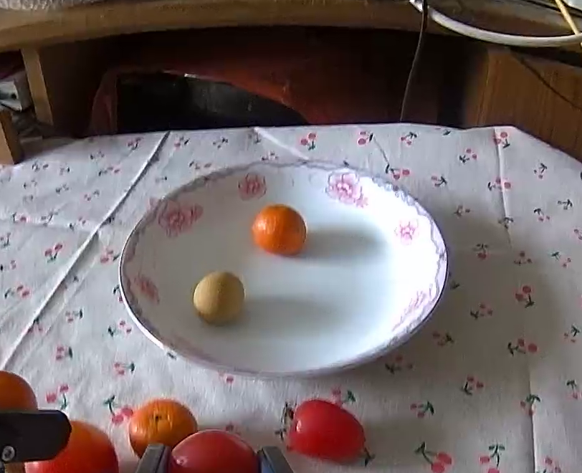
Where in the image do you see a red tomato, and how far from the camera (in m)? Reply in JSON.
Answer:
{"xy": [325, 428], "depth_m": 0.222}

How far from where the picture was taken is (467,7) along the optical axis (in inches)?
14.78

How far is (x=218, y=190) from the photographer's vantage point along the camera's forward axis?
14.12 inches

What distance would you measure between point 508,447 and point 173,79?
45.2cm

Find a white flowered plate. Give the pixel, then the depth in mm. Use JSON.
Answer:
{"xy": [414, 296], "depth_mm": 281}

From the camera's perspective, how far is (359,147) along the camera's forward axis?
1.407 feet

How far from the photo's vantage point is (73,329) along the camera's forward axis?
0.298 metres

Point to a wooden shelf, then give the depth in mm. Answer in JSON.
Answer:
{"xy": [278, 9], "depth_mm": 393}

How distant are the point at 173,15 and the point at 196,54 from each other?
126 millimetres

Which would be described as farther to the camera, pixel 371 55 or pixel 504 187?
pixel 371 55

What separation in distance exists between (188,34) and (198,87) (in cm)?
7.8

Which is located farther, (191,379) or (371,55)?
(371,55)

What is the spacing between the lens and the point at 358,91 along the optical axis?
20.41 inches

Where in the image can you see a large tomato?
[74,459]

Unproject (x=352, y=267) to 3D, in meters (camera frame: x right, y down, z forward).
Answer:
(0.038, 0.018, 0.323)

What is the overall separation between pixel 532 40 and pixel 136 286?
32.8 cm

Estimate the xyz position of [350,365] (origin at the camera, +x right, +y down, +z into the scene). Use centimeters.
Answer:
(2.7, 5.6, 23.2)

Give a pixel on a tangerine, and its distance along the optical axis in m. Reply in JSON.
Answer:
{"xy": [161, 426], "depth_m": 0.219}

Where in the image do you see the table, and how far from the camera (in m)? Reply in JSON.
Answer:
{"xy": [565, 353], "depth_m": 0.273}

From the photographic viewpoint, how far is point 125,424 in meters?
0.246

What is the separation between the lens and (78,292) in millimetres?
322

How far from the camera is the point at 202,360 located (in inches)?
9.30

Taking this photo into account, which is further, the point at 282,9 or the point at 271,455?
the point at 282,9
